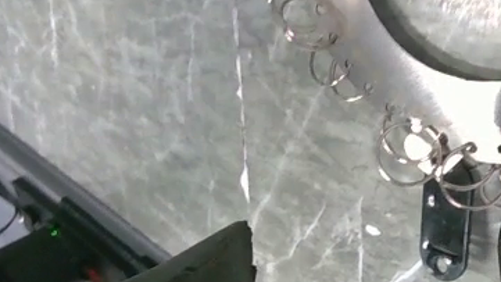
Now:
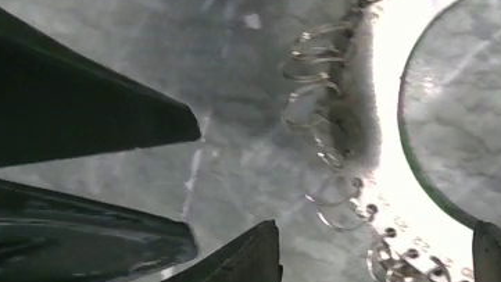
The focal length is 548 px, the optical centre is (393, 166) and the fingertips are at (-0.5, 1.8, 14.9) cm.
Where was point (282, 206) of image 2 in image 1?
[309, 93]
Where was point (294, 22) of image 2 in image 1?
out of view
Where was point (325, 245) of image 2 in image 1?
[351, 124]
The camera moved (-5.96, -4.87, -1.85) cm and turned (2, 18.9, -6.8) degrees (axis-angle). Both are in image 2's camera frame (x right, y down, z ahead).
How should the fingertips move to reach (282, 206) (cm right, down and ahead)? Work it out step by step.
Same point in image 1: (309, 93)
Lens distortion: small
Without the rotation = (309, 93) rotated by (-2, -18.9, 6.8) degrees = (117, 83)
Disparity in x = 117 - 282 = -165 px
Pixels from centre = 117 - 393 = -276 px
Depth = (focal length * move right - pixels from centre * move ahead) / disparity = (548 * (-5.96) - (-276) * (-1.85)) / (-165) = (-3266.08 - 510.6) / (-165) = -3776.68 / (-165) = 22.9 cm
Right of the camera = (x - centre x) * depth / focal length = (282 - 393) * 22.9 / 548 = -4.6 cm
Down from the camera = (y - centre y) * depth / focal length = (206 - 166) * 22.9 / 548 = 1.7 cm
Offset = (right, down, depth) - fingertips = (-4.6, 1.7, 22.9) - (-0.5, 1.8, 14.9) = (-4.1, -0.1, 8.0) cm
Is that point where the fingertips would close? no
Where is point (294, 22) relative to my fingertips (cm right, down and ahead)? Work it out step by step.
Same point in image 1: out of view, so can't triangulate
Estimated depth: about 19.9 cm
Right of the camera = (x - centre x) * depth / focal length = (294 - 393) * 19.9 / 548 = -3.6 cm
Down from the camera = (y - centre y) * depth / focal length = (22 - 166) * 19.9 / 548 = -5.2 cm
Offset = (right, down, depth) - fingertips = (-3.6, -5.2, 19.9) - (-0.5, 1.8, 14.9) = (-3.1, -7.0, 5.0) cm
Is that point where the fingertips would close? no
